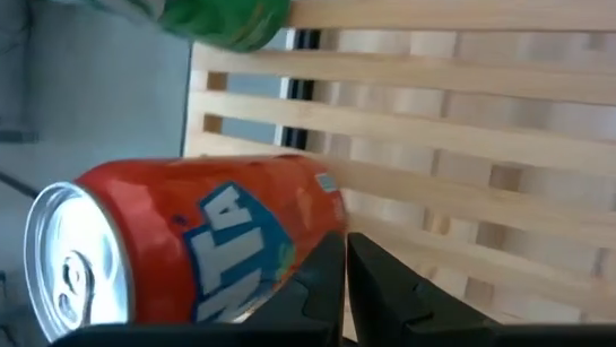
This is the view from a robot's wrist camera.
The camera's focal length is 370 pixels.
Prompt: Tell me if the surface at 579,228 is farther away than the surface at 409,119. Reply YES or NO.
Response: NO

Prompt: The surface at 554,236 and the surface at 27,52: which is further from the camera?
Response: It's the surface at 27,52.

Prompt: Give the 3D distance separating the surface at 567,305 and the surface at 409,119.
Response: Close to 4 inches.

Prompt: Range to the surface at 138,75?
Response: Approximately 71 inches.

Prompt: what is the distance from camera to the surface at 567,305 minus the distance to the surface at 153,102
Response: Approximately -64 inches.

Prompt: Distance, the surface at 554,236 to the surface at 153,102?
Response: I get 73 inches.

